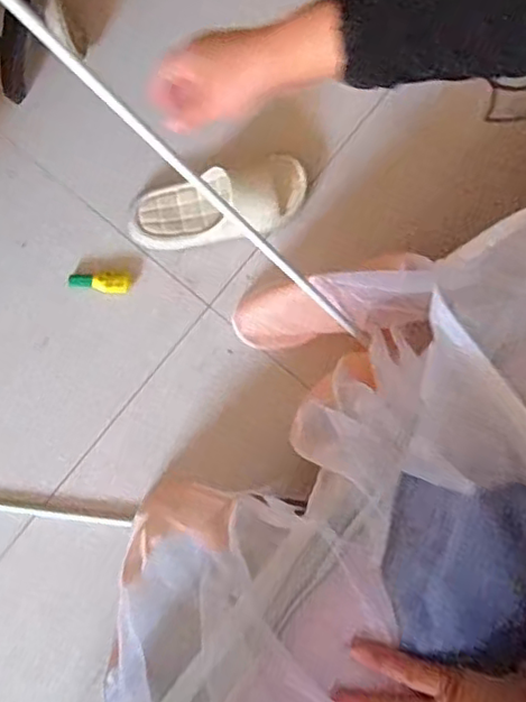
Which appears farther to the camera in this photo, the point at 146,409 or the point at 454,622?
the point at 146,409

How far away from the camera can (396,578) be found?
552 millimetres

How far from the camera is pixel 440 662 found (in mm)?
553

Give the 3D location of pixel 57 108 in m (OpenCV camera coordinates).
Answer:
(-0.339, -0.402, 0.992)

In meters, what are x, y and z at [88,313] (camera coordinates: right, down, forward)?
(-0.276, -0.061, 0.997)

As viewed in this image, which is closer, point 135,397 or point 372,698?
point 372,698

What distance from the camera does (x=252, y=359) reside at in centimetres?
101.7

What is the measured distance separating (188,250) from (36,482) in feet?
1.375

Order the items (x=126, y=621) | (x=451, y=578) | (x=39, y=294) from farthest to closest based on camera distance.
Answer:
1. (x=39, y=294)
2. (x=126, y=621)
3. (x=451, y=578)

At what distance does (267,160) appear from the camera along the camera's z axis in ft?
3.236

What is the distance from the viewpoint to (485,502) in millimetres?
524

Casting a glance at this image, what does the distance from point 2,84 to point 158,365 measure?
20.89 inches

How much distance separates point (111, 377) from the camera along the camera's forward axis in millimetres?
1000

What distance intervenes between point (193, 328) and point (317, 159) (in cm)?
32.6

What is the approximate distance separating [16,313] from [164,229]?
272 mm

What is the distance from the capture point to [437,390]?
581mm

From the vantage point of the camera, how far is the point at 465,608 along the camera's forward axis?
54.0 cm

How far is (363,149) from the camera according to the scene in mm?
991

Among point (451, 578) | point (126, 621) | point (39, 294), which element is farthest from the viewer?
point (39, 294)

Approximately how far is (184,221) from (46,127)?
28.4cm

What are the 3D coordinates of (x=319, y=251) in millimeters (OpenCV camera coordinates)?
(85, -162, 1038)

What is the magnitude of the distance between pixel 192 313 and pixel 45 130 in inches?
15.27

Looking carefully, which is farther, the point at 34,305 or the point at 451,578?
the point at 34,305
